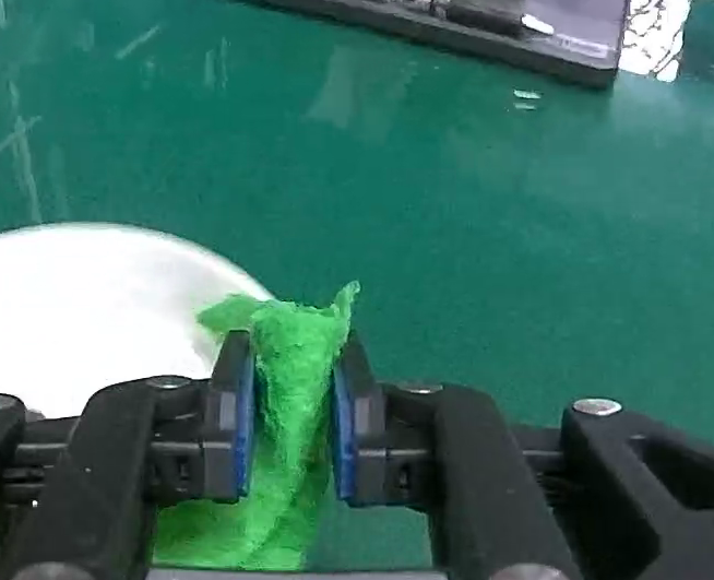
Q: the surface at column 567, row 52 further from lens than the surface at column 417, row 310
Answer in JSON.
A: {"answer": true}
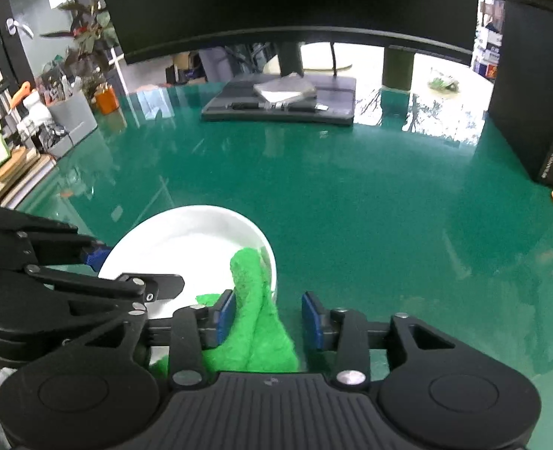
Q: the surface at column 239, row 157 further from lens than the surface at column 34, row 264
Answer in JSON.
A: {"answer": true}
